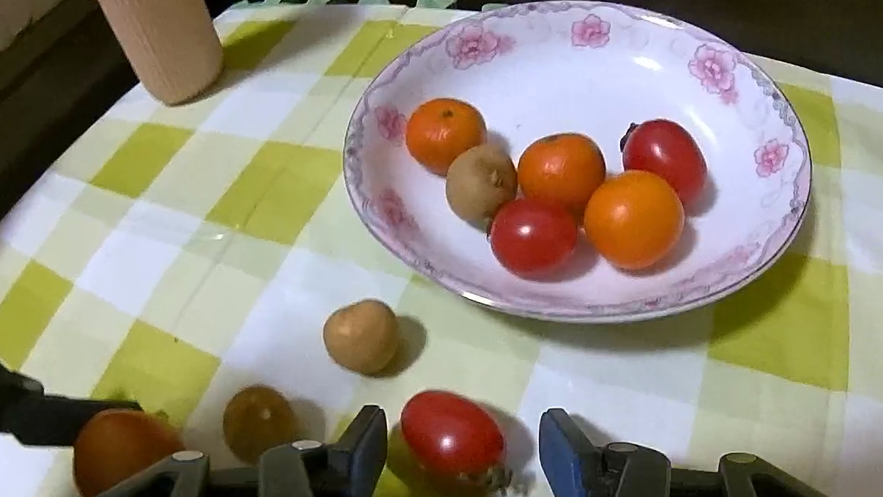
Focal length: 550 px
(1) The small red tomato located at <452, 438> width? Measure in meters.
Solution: 0.030 m
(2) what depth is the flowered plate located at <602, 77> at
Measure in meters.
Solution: 0.243 m
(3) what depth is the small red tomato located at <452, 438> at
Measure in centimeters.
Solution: 14.9 cm
